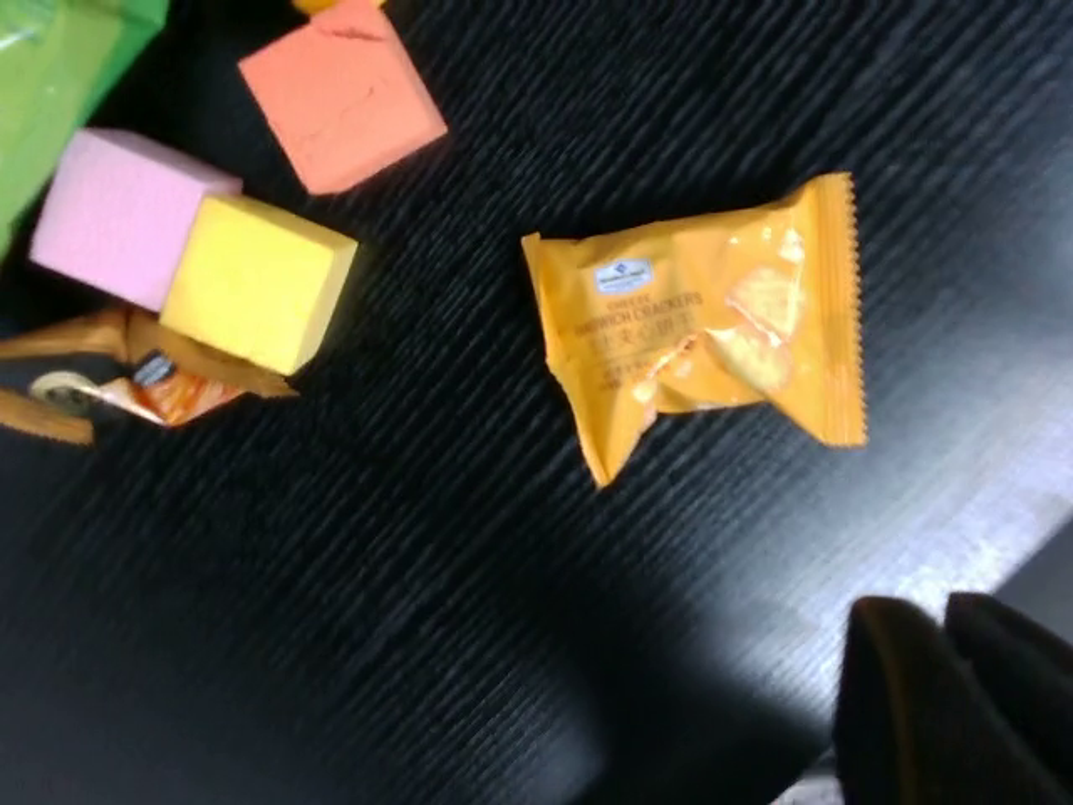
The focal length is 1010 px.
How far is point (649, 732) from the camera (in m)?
0.316
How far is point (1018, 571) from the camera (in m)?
0.299
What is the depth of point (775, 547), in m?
0.299
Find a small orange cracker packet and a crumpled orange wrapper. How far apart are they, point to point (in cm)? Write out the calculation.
Small orange cracker packet: at (698, 327), depth: about 25.4 cm
Crumpled orange wrapper: at (101, 378), depth: about 26.9 cm
Offset across the image: about 15.6 cm
Depth offset = 26.9 - 25.4 = 1.5 cm
Distance = sqrt(offset across the image^2 + depth offset^2) = sqrt(15.6^2 + 1.5^2) = 15.7 cm
